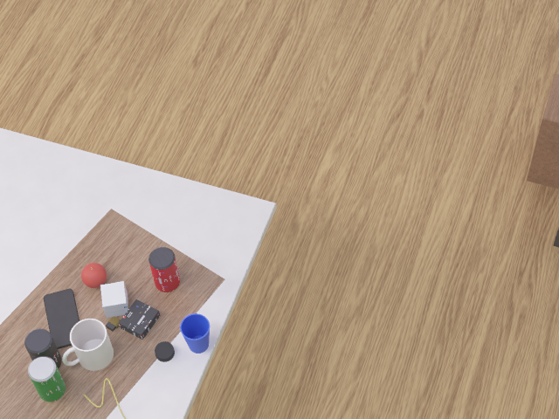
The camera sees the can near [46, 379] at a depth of 2.57 metres.
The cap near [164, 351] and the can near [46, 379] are 0.30 metres apart.
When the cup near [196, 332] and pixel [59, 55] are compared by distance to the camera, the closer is the cup near [196, 332].
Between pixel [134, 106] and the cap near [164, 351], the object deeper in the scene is pixel [134, 106].
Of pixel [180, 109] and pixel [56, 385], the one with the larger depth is pixel [180, 109].
